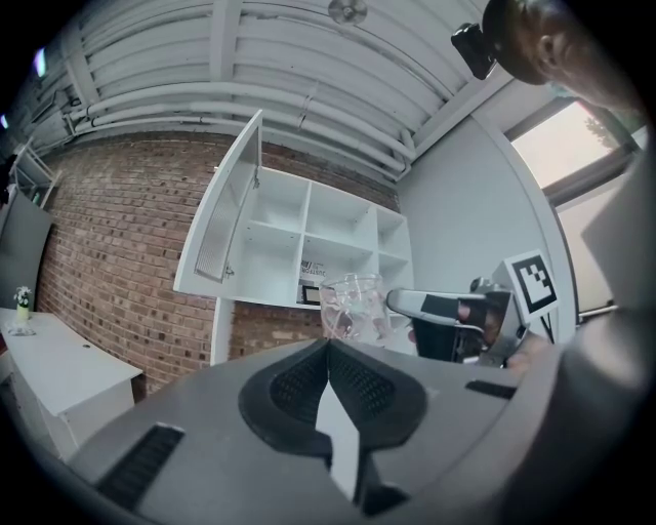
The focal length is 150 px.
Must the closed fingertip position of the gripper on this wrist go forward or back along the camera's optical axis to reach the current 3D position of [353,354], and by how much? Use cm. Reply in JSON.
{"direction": "back", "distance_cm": 2.6}

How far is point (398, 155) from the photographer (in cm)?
124.8

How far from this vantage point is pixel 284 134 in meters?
1.040

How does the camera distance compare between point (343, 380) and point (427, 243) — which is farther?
point (427, 243)

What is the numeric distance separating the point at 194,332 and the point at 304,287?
682 mm

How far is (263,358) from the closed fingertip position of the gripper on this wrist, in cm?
5.6

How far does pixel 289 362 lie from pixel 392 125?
1933 millimetres

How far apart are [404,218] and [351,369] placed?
1131mm

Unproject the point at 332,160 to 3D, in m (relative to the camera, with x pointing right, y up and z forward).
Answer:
(0.044, 0.986, 1.340)

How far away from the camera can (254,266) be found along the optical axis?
0.799m

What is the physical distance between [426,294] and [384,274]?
96.6 centimetres

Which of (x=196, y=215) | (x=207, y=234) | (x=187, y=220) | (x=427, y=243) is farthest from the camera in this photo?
(x=427, y=243)

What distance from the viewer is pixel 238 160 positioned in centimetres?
39.4

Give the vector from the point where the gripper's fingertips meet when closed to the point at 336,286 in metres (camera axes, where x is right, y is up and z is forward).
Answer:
(0.003, 0.023, 0.079)

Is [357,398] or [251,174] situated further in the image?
[251,174]

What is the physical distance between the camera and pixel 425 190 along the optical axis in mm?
1221

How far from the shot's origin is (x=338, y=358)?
93 millimetres

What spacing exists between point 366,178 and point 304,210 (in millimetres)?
1083

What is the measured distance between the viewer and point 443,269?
101.1 cm

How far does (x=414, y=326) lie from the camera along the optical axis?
0.559ft

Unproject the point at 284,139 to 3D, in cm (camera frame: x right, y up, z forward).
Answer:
(-39.0, 109.3, 114.5)

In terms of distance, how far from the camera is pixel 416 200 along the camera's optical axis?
1.316 metres

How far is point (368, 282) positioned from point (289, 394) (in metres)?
0.145

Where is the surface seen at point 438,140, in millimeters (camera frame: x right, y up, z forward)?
(1055, 1164, 1068)

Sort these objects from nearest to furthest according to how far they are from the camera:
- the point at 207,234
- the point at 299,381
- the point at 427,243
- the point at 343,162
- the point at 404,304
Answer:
the point at 299,381 → the point at 404,304 → the point at 207,234 → the point at 427,243 → the point at 343,162

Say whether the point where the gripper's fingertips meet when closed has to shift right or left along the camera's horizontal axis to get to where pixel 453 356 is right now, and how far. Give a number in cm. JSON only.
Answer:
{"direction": "right", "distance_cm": 15.1}
